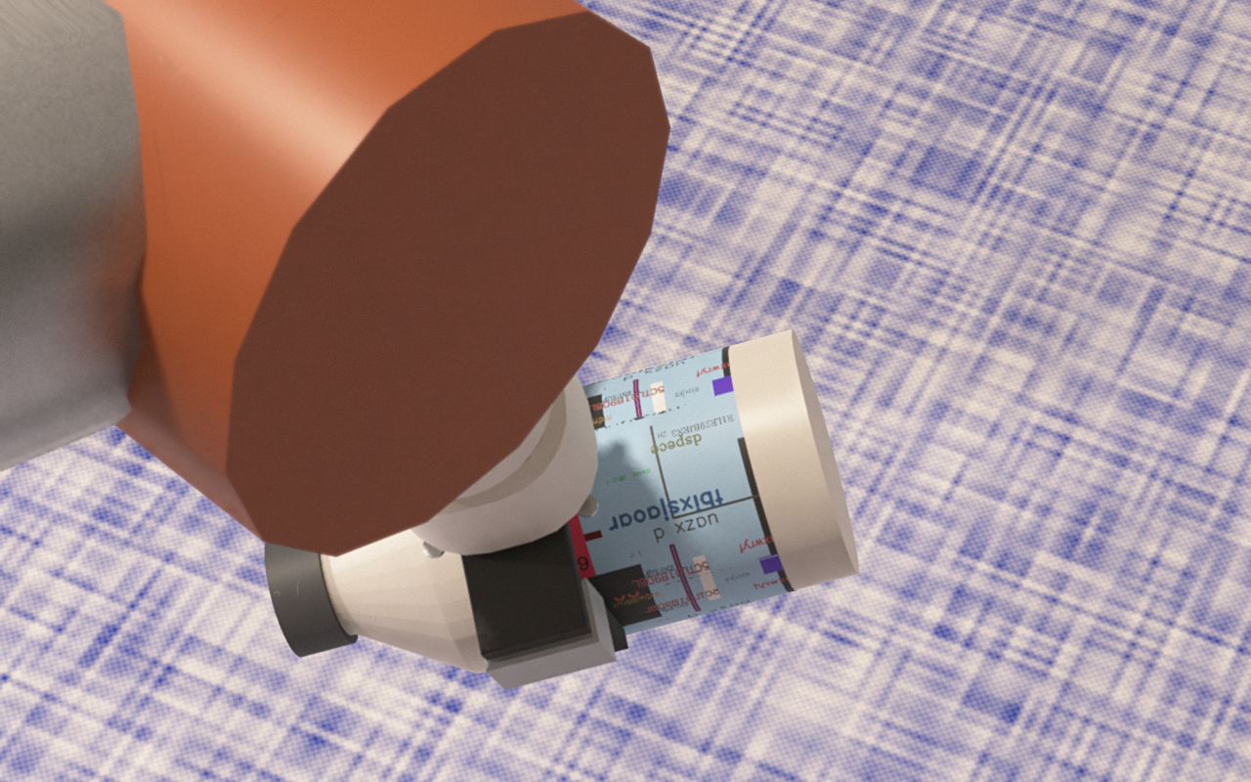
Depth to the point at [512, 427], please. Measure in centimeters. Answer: The point at [512, 427] sits about 51.7 centimeters away.
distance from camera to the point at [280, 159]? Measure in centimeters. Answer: I'd say 44.2 centimeters.
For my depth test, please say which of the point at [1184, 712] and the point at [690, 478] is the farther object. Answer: The point at [1184, 712], it's more distant.
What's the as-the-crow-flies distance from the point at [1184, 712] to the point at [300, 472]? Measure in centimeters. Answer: Roughly 48.6 centimeters.
